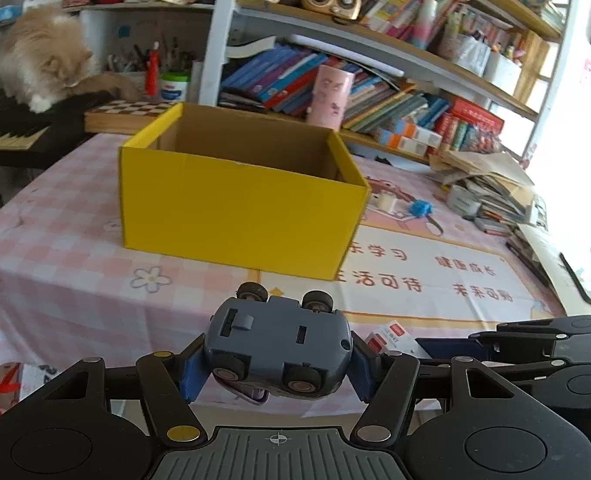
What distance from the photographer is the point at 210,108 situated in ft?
1.42

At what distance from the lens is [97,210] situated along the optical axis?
1.176 ft

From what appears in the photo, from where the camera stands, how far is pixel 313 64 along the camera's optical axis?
753 mm

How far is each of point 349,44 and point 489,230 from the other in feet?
2.01

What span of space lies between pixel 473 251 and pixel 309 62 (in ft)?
1.96

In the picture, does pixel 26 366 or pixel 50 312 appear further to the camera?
pixel 26 366

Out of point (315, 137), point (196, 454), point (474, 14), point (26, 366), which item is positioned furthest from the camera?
point (474, 14)

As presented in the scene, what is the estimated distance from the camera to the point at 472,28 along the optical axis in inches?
24.05

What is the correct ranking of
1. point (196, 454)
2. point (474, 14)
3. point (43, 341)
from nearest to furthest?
point (196, 454)
point (43, 341)
point (474, 14)

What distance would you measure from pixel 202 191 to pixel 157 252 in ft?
0.30

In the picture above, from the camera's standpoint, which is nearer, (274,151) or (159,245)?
(159,245)

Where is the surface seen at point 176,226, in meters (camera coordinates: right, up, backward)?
(-0.117, 0.014, -0.305)

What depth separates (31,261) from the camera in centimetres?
25.8

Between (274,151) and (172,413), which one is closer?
(172,413)

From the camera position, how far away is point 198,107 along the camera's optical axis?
1.416 feet

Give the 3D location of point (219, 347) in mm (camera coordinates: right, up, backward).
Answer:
(-28, -39, -111)

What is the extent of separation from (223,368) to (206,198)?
0.21 m

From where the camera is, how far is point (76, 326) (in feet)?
0.92

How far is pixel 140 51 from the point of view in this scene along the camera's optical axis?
29.97 inches

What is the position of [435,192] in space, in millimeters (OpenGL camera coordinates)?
(348, 121, -750)

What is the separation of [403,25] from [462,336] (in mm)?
774

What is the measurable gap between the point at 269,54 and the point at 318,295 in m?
0.79

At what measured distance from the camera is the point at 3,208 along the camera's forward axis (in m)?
0.31
